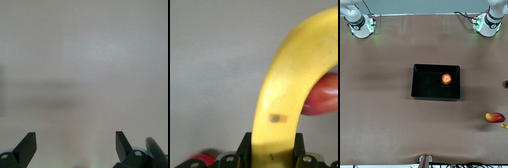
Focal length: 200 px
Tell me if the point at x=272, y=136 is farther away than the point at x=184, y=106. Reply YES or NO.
NO

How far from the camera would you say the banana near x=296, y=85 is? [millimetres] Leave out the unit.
117

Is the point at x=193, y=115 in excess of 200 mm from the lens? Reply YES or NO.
YES

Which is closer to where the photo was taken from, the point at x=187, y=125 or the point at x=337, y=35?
point at x=337, y=35

